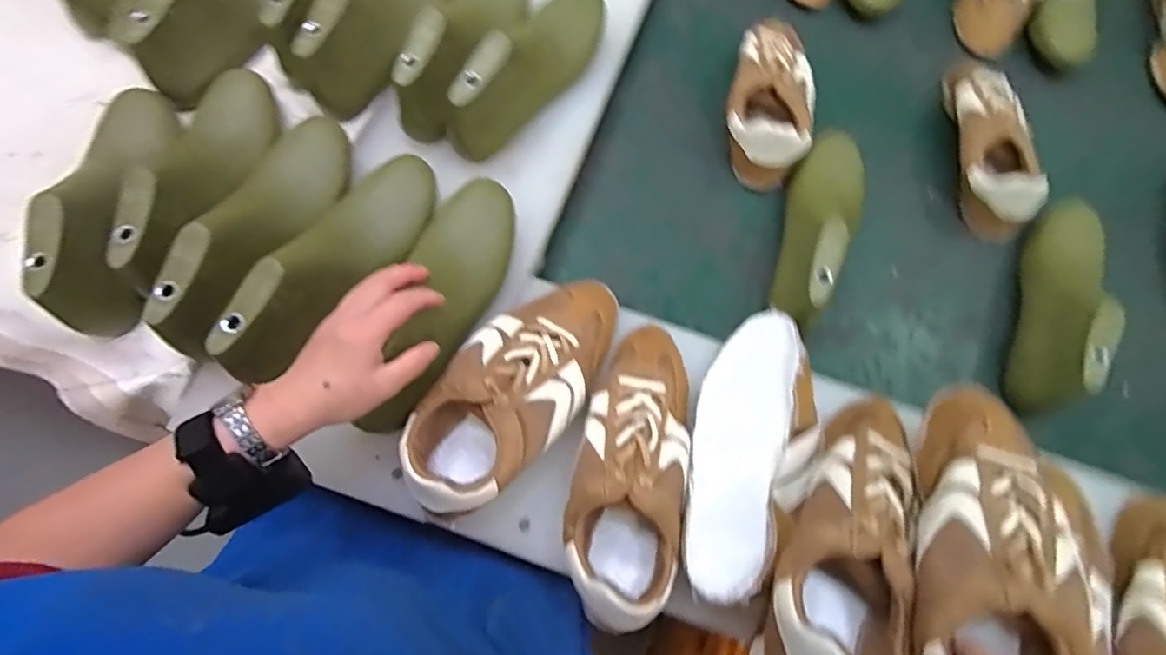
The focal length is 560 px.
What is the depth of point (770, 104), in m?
0.62
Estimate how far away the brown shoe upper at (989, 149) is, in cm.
66.0
